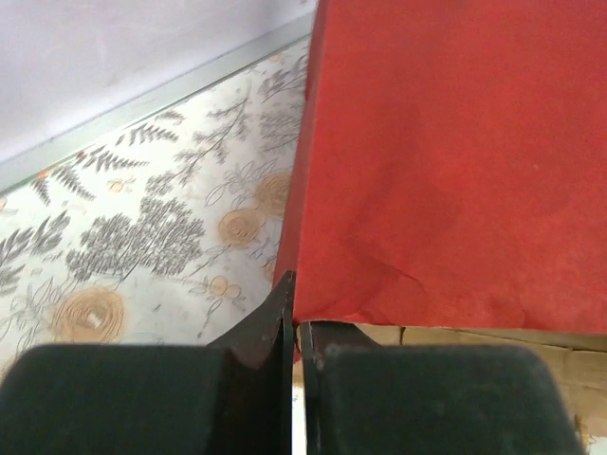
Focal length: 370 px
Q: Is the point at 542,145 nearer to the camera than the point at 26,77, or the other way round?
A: point at 542,145
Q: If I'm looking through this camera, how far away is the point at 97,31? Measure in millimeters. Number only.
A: 238
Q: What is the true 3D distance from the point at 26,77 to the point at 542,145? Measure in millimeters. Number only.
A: 288
